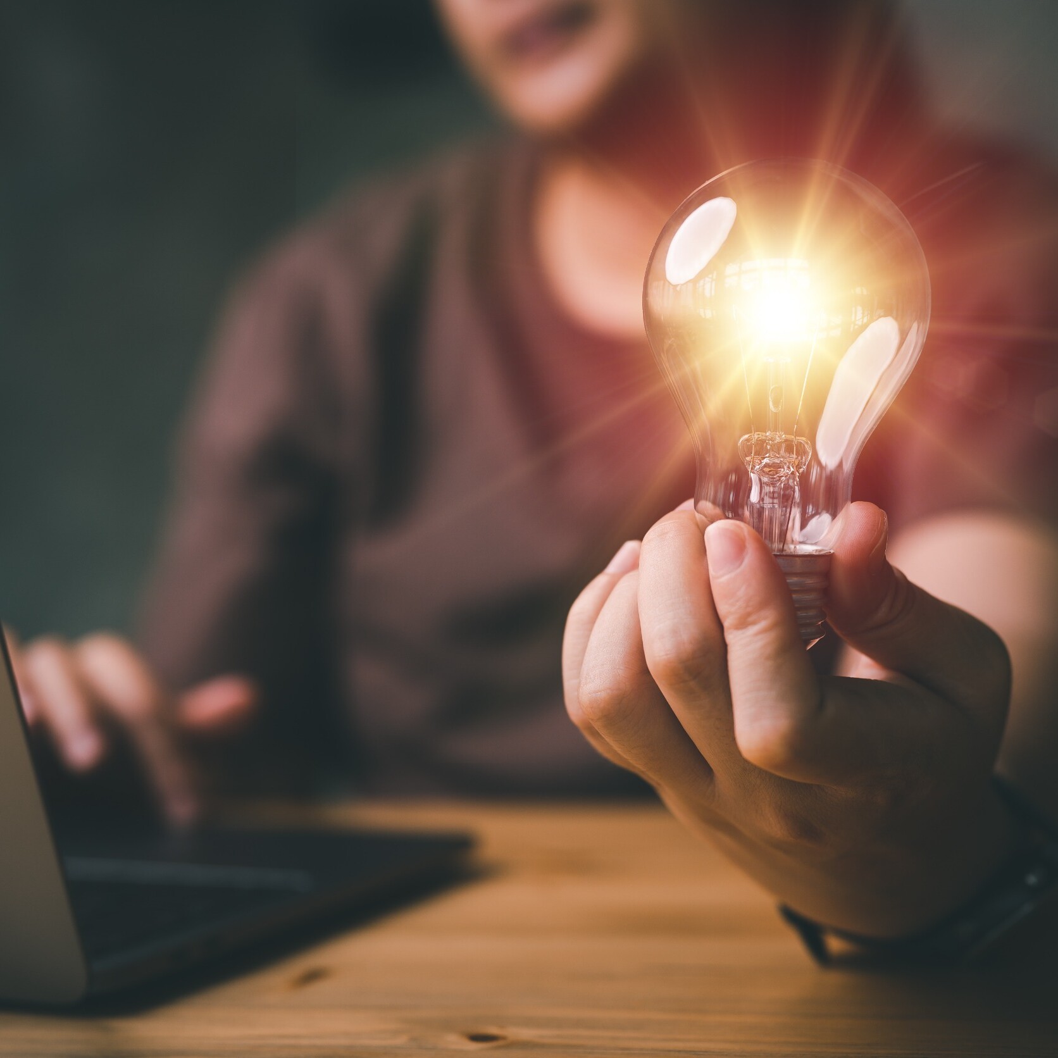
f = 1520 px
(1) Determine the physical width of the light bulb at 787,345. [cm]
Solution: 5.7 cm, roughly.
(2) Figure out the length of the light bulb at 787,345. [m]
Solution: It's 0.102 m long.
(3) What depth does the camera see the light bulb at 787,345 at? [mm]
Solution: About 327 mm.
